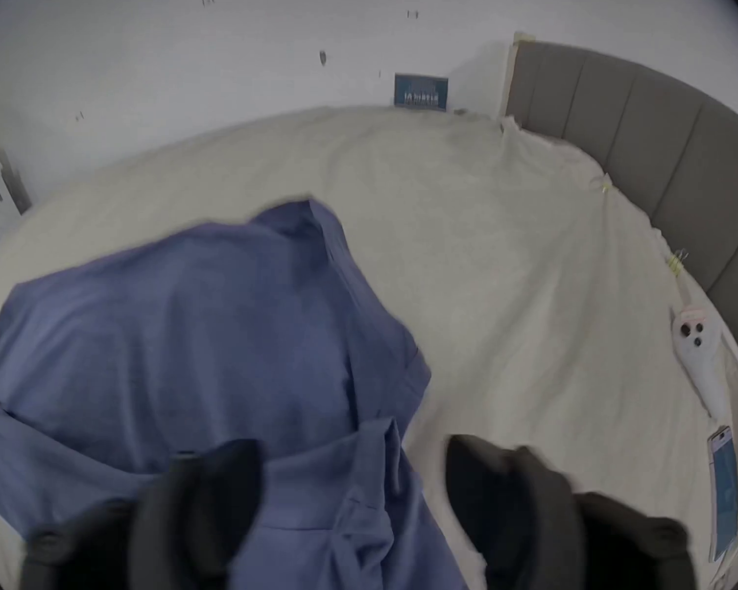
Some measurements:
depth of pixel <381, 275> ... 24.0 cm.
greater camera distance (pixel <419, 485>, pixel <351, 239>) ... Pixel <351, 239>.
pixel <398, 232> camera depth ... 27.8 cm.
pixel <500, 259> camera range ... 25.3 cm.
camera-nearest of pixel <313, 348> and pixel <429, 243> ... Pixel <313, 348>.
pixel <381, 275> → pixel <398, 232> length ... 6.4 cm.
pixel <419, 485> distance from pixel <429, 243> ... 21.1 cm.
